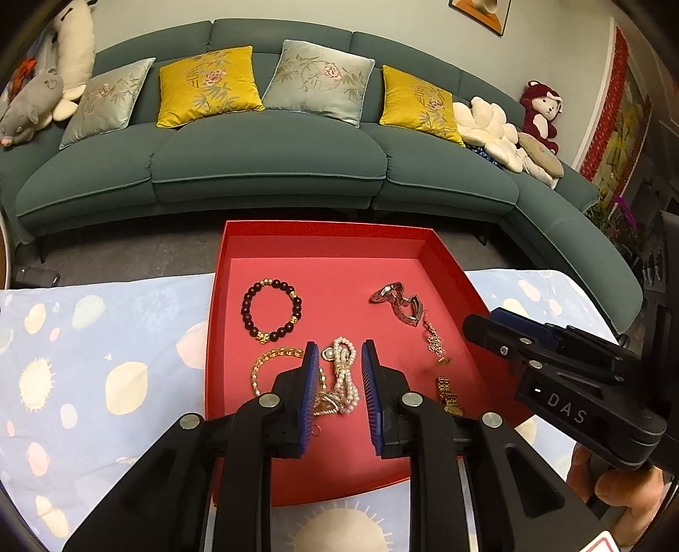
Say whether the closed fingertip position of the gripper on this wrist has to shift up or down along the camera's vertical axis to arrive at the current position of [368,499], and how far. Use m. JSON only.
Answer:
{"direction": "down", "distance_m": 0.114}

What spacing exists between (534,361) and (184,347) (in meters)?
0.241

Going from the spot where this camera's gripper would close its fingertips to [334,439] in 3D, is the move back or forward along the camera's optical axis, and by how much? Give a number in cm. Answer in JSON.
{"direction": "forward", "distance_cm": 3.8}

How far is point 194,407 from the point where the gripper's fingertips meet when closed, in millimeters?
125

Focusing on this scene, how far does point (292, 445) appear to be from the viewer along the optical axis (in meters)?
0.063

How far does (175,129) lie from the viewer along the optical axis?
68.2 centimetres

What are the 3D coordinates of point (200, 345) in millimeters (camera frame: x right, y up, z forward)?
(-118, -50, 196)

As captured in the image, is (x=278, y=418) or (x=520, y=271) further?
(x=520, y=271)

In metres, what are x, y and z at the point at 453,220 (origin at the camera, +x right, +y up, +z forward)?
(0.622, 0.361, 1.332)

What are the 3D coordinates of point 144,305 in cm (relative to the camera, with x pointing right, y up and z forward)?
(-19.3, -1.9, 20.5)

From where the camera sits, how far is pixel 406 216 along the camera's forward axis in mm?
1223

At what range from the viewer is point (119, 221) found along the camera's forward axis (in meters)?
0.825

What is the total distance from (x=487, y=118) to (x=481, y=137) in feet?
0.823

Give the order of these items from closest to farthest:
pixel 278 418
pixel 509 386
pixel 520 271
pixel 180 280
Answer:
pixel 278 418
pixel 509 386
pixel 180 280
pixel 520 271

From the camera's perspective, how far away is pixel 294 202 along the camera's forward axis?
756mm

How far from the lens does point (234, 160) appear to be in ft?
1.968

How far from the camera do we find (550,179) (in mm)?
1178

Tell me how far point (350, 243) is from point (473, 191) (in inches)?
31.49

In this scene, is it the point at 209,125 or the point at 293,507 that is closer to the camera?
the point at 293,507

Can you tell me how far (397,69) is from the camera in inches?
39.54

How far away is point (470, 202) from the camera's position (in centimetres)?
87.8

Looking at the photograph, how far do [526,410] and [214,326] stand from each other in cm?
26.0

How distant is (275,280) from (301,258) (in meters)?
0.049

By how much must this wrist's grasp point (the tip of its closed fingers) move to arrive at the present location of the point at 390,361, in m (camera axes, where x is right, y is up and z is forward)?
(0.044, -0.032, 0.095)

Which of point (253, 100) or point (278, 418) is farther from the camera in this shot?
point (253, 100)

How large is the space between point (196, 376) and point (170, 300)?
0.088 m

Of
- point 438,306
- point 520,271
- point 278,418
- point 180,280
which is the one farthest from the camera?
point 520,271
